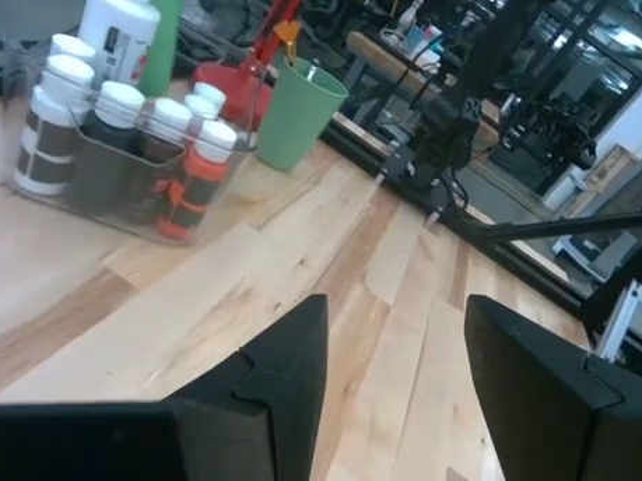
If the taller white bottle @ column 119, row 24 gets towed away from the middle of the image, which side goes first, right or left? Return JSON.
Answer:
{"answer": "left"}
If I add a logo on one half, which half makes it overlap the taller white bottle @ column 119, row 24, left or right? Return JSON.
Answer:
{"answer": "left"}
